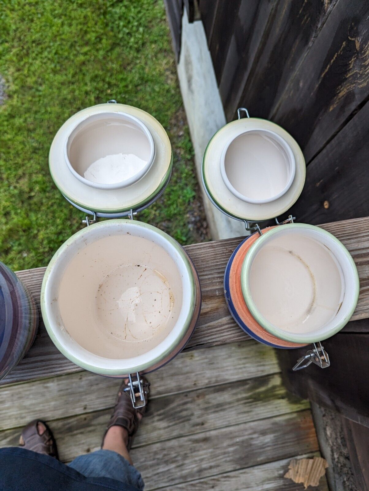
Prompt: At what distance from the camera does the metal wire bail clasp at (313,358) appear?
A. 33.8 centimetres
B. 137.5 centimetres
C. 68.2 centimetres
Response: A

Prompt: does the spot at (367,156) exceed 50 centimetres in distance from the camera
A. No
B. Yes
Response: A

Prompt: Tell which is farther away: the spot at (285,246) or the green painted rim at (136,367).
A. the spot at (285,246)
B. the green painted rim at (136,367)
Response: A

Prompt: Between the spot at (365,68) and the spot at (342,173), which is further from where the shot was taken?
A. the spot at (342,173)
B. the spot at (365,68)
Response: A

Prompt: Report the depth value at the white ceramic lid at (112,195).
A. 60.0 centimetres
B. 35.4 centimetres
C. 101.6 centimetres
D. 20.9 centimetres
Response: B

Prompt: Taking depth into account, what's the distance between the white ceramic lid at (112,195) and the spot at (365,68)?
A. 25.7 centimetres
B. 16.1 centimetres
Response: A

